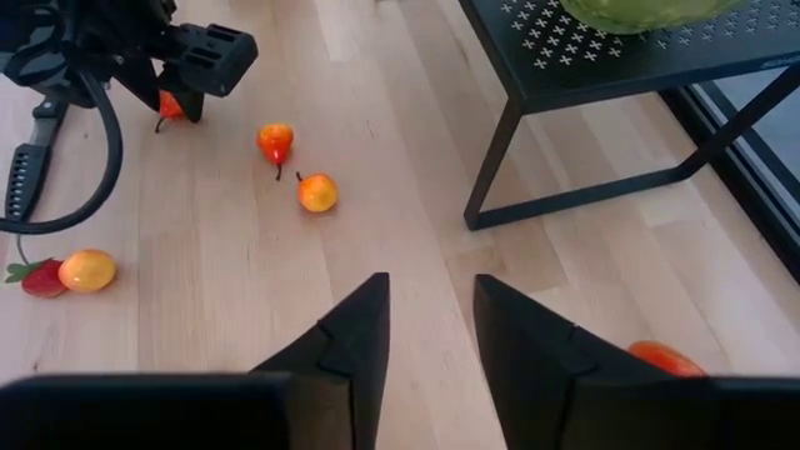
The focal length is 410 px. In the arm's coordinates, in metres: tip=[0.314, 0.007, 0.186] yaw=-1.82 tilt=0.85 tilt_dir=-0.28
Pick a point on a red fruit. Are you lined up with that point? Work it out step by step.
Red fruit: pixel (43, 285)
Where the gripper would land if lowered vertically: (401, 383)
Offset right in the image ≈ -0.257 m
Offset up in the image ≈ 0.060 m
Image right, in the arm's axes = (cos(yaw), sin(yaw)) = (cos(-1.82), sin(-1.82)) = (-0.247, -0.969)
Image up, in the arm's axes = (-sin(yaw), cos(yaw)) = (0.969, -0.247)
Move = offset right × image right + offset up × image up = -0.257 × (-0.247, -0.969) + 0.060 × (0.969, -0.247) = (0.122, 0.234) m
New position = tip + move = (0.314, 0.007) + (0.122, 0.234) = (0.436, 0.241) m
Length of the move = √(0.122² + 0.234²) = 0.264 m
Lined up (within 0.02 m)? 0.264 ≥ 0.02, so no
